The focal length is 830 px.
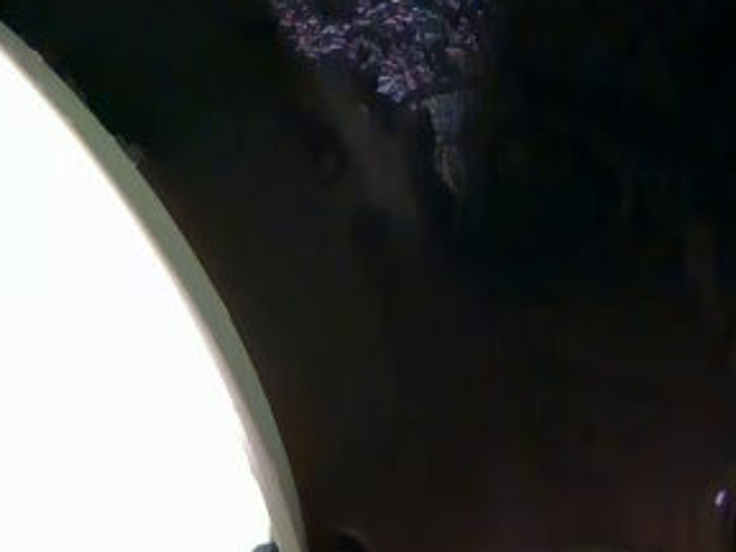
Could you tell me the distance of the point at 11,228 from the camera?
9.2 cm

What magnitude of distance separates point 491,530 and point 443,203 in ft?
0.124

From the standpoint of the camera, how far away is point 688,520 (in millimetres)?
89

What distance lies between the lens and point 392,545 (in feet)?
0.321

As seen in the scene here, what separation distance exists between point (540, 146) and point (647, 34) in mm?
13

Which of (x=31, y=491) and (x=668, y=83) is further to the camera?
(x=31, y=491)

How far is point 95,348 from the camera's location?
95 mm

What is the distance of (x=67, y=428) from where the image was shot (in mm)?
98

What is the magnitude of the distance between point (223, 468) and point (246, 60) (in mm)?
46

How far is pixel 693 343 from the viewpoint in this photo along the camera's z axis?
0.084 meters

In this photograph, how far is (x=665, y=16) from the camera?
0.251 ft

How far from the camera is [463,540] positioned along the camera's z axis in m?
0.096

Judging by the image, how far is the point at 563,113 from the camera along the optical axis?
8.1cm

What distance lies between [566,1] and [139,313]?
0.180 ft

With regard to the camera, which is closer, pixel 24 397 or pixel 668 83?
pixel 668 83

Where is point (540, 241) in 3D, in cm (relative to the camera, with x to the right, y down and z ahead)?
(1.7, -0.3, 8.5)

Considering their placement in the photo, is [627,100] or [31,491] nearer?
[627,100]

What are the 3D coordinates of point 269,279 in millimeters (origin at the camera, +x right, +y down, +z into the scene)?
(-11, 0, 92)

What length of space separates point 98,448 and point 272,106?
46 millimetres

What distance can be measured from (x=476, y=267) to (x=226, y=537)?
0.044 meters

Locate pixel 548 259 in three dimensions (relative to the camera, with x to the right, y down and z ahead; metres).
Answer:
(0.018, -0.002, 0.085)
